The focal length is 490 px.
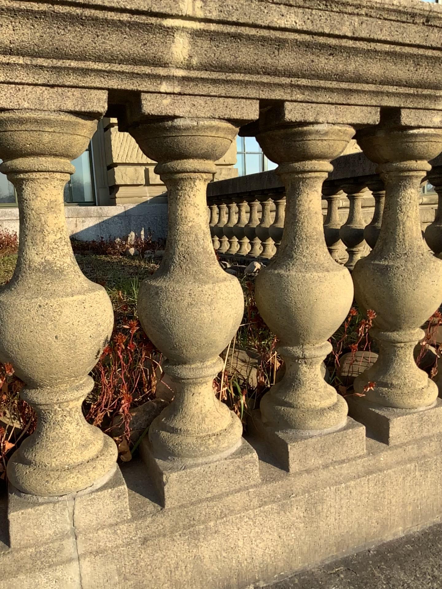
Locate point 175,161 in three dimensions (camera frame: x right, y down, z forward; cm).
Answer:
(-8, -22, 84)

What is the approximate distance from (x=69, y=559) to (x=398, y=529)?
702 mm

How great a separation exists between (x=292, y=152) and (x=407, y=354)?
54cm

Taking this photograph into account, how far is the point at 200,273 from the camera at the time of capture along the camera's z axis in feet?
2.85

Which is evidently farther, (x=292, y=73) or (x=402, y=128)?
(x=402, y=128)

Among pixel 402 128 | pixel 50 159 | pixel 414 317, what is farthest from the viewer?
pixel 414 317

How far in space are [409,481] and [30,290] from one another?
34.7 inches

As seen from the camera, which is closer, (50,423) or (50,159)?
(50,159)

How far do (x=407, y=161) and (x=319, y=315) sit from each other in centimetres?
39

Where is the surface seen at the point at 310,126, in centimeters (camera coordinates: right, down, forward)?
(17, -30, 89)

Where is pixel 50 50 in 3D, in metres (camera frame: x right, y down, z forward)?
(-0.23, -0.33, 0.68)

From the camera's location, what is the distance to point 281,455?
102cm

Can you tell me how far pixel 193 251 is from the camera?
876mm

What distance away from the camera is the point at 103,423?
3.56ft

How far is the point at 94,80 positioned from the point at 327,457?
0.82 m

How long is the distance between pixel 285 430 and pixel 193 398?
213mm

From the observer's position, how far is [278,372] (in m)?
1.09

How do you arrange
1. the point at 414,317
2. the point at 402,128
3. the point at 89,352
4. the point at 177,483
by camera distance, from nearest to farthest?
the point at 89,352 → the point at 177,483 → the point at 402,128 → the point at 414,317

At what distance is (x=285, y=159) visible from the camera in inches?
37.0

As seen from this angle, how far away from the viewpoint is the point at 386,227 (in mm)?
1085

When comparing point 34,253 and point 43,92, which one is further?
point 34,253

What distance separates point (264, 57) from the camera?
78 cm

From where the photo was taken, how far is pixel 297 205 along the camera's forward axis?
3.19 feet
